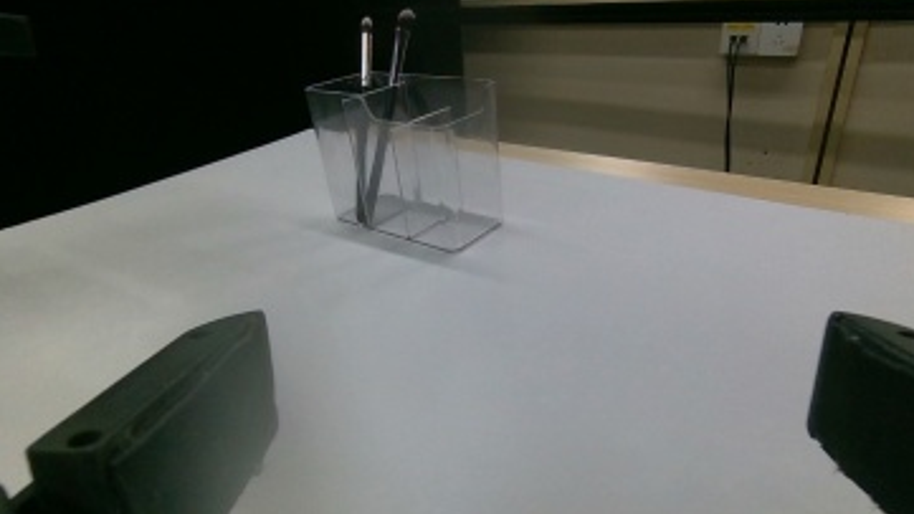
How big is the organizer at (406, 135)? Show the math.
Real span ~ 11.6 cm
Edge pixels: (400, 80), (410, 239)
Span in pixels = sqrt((410 - 400)**2 + (239 - 80)**2) = 159 px
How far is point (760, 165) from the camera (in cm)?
140.7
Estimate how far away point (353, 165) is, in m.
0.386
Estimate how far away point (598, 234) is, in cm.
37.5
